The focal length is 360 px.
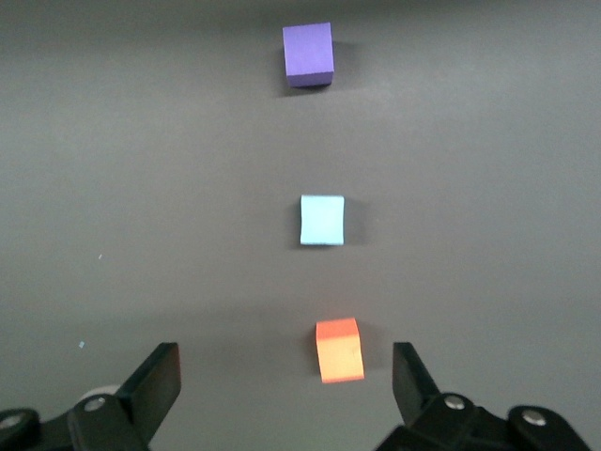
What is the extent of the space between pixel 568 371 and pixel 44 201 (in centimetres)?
86.0

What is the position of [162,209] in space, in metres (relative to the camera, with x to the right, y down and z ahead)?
(-0.213, -0.027, 0.553)

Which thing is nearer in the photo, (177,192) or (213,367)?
(177,192)

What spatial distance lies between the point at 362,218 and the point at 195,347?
33.4 cm

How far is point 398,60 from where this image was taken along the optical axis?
1.681 ft

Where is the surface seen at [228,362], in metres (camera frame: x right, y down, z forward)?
(-0.120, 0.218, 0.583)

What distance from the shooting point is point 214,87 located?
526 millimetres

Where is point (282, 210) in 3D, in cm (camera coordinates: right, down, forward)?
(-3.1, -2.4, 54.8)

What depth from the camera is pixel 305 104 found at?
1.723 ft

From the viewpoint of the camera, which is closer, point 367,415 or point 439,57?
point 439,57

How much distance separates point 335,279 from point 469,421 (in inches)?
18.24

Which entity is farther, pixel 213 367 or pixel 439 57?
pixel 213 367

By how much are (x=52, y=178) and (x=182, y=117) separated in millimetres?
226

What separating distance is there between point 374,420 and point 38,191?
643mm

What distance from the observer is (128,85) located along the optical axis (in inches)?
20.84

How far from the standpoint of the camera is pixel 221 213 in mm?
551

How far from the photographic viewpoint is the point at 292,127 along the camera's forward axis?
0.530 metres

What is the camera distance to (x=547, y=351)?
562 mm

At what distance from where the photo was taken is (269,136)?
20.99 inches

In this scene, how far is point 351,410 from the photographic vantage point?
0.587m

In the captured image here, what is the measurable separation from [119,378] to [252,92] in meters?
0.504
